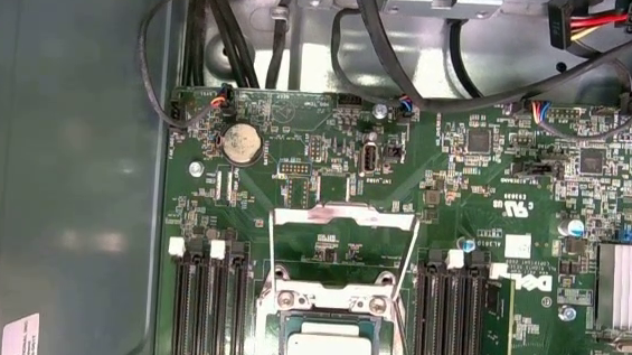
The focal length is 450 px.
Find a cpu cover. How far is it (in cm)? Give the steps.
Location: (345, 215)
Edge pixels: (275, 212), (413, 219)
Size in the image = √((413 - 275)² + (219 - 212)²) = 138 px
Real size ≈ 7.1 cm
Depth = focal length · real size / size in the image = 450 · 7.1 / 138 = 23.2 cm
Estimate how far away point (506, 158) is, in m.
0.23
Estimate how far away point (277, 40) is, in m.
0.25
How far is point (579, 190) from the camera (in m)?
0.23
